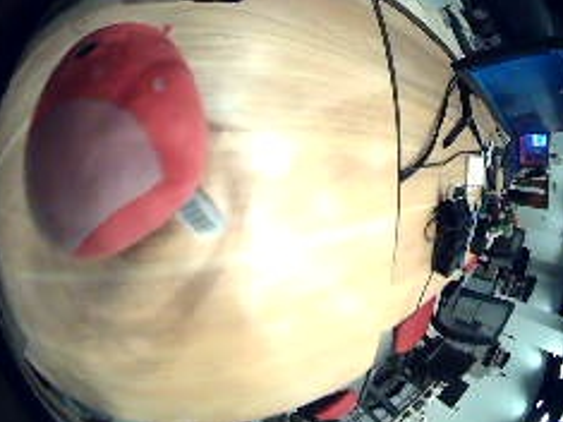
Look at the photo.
Input: Which of point 298,231 and point 374,303 is the camera farther from?
Output: point 374,303
Input: Estimate the true distance between point 274,233 and point 386,200. (in meters) Round it. Leave out the unit.
Output: 0.14
Input: Camera distance of point 427,219 (meters)? Round it. Leave out the unit.
Output: 0.31
Input: the camera and point 269,298 more than 0.1m apart?
Output: Yes.
Input: What's the z-distance of point 386,200 from the camera (meters)? Round it. Leave out the unit.
Output: 0.19
Input: I'd like the distance from the camera to point 336,221. (in meters) Round it. Leave out the unit.
Output: 0.18
Input: distance from point 336,221 to point 427,219 (meters)? Round it. Leave out the unit.
Output: 0.29
Input: What's the distance to point 274,233 from the camera position (meters)? Round it. Leave out the unit.
Output: 0.16
